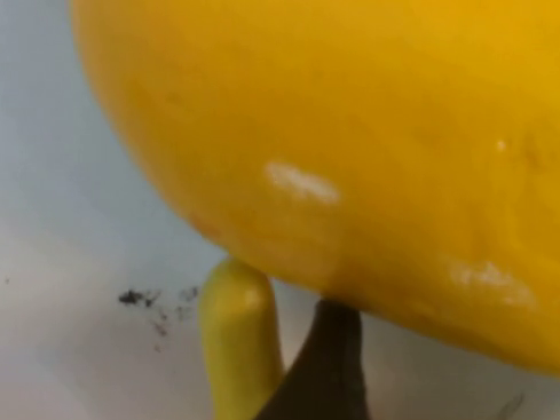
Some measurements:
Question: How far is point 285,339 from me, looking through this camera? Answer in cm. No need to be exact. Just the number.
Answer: 14

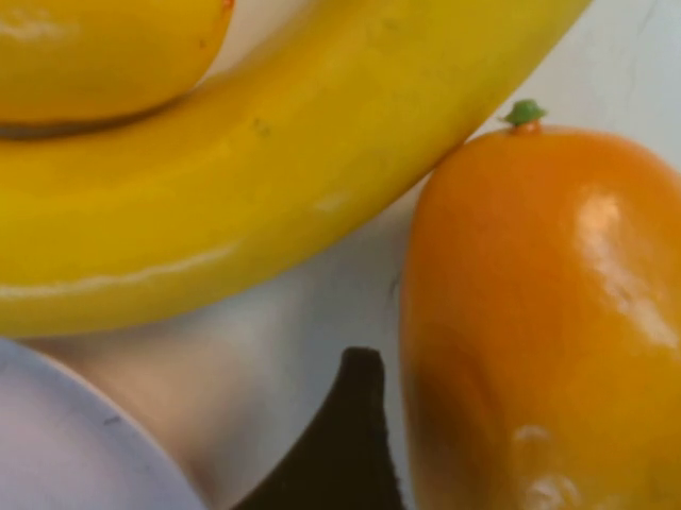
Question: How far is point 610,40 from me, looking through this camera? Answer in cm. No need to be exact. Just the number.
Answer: 15

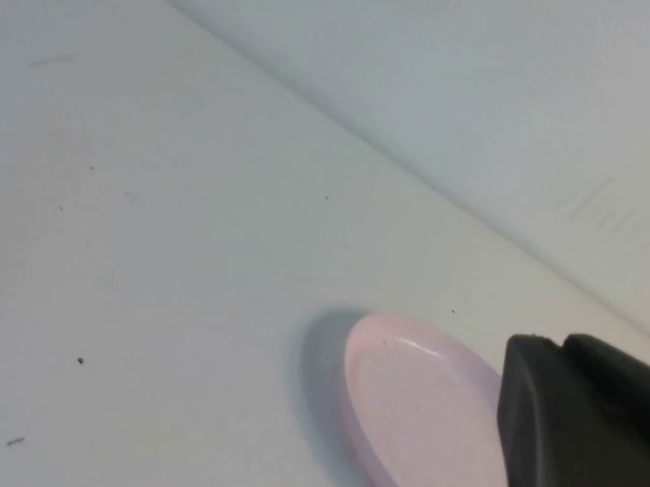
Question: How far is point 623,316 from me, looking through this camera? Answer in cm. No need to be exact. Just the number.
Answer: 81

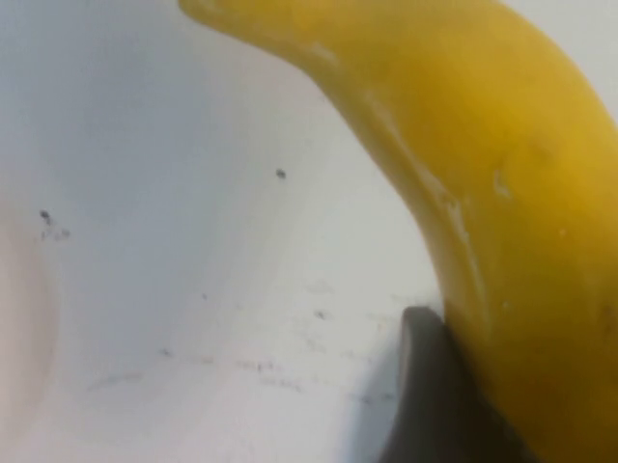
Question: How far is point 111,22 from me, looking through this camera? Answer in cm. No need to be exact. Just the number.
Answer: 26

